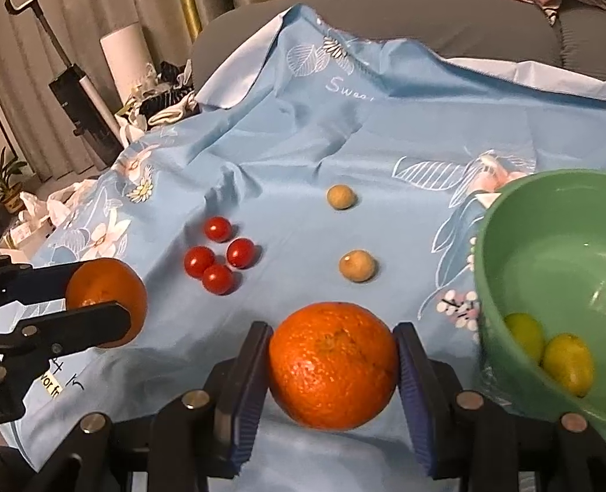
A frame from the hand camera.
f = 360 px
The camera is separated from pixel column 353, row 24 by 53.9 cm.
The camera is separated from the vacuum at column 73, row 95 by 113.7 cm.
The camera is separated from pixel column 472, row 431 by 6.3 cm.
